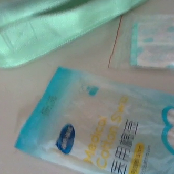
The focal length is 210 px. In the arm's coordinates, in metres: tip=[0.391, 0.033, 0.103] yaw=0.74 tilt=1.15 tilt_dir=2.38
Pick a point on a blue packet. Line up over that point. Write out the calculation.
Blue packet: pixel (117, 133)
Where the gripper would land: (91, 167)
Error right in the image ~ 0.021 m
Error up in the image ~ 0.023 m
Image right, in the arm's axes = (cos(yaw), sin(yaw)) = (cos(0.74), sin(0.74)) = (0.738, 0.674)
Image up, in the arm's axes = (-sin(yaw), cos(yaw)) = (-0.674, 0.738)
Move = error right * image right + error up * image up = 0.021 * (0.738, 0.674) + 0.023 * (-0.674, 0.738) = (0.000, 0.031) m
Goal = tip + move = (0.391, 0.033) + (0.000, 0.031) = (0.391, 0.064) m
Distance to move = sqrt(0.000**2 + 0.031**2) = 0.031 m
Lined up before the move (within 0.02 m)? 0.031 >= 0.02, so no
